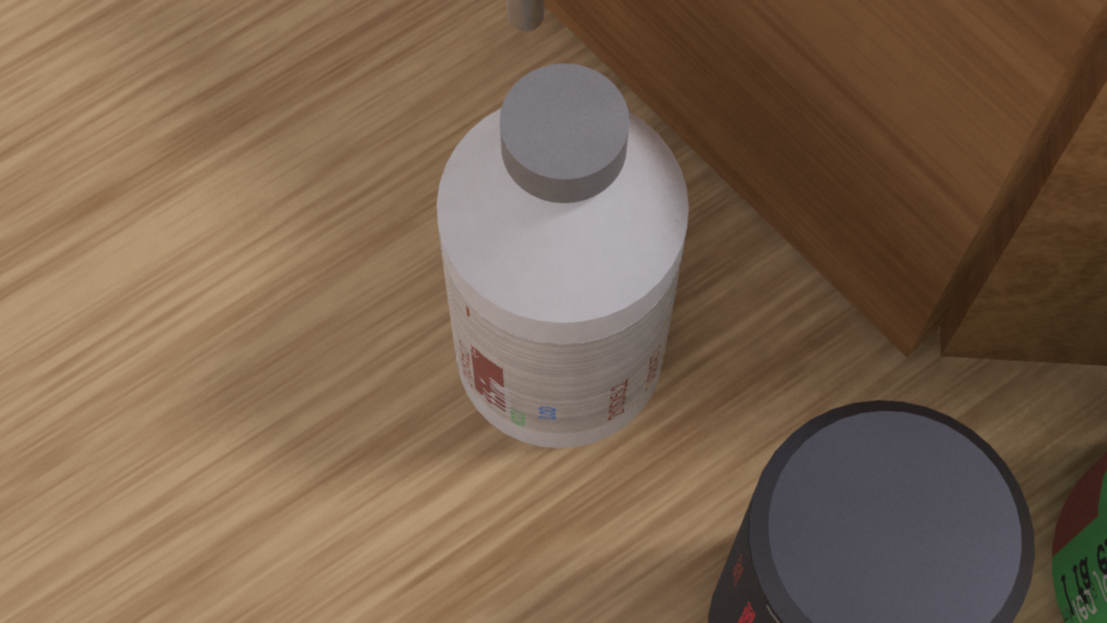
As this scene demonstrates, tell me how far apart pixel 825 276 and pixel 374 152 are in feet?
0.492

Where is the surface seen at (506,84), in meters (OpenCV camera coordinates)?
(-0.015, -0.075, 0.590)

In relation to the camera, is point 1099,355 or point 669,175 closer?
point 669,175

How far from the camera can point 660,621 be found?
52.6 cm

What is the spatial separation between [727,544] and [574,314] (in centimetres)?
12.2

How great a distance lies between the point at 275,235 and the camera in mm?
570

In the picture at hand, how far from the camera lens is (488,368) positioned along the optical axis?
49.9 centimetres

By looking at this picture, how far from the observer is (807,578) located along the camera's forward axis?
40.7 cm

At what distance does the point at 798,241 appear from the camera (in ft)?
1.838

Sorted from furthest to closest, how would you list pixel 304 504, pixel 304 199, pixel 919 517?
pixel 304 199 > pixel 304 504 > pixel 919 517

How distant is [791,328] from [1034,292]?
3.27 inches

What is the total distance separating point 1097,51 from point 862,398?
0.586 feet

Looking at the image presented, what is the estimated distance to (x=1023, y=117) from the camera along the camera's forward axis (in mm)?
410

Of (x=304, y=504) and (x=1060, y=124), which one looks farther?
(x=304, y=504)

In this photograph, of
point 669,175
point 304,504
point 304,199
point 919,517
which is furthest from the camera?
point 304,199

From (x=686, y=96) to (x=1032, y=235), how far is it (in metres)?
0.128

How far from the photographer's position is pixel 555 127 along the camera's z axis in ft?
1.357

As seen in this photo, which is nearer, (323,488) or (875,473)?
(875,473)

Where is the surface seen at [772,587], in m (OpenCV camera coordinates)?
(0.050, 0.063, 0.408)

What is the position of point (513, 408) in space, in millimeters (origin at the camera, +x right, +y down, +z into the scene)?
(-12, 28, 519)

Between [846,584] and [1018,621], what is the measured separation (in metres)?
0.142

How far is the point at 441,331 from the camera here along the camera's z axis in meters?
0.559

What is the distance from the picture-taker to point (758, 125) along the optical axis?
1.727 feet
